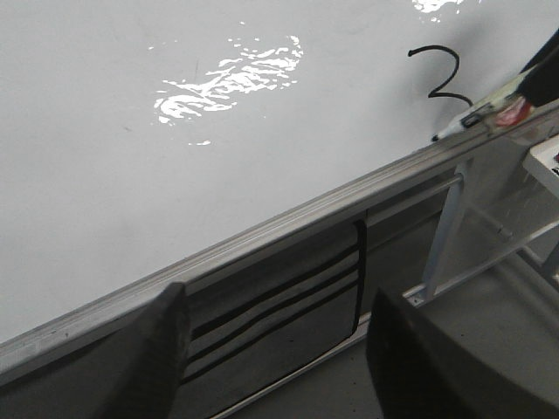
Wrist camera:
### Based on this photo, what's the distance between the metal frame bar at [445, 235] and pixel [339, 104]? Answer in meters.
Approximately 0.333 meters.

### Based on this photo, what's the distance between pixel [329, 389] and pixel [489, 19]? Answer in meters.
Approximately 0.908 meters.

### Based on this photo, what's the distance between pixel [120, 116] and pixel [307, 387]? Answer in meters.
Approximately 0.929 meters.

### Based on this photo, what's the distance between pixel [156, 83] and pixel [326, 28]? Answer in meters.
Approximately 0.134 meters.

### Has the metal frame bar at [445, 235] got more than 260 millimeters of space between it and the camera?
yes

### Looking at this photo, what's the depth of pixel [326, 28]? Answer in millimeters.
Looks like 329 millimeters.

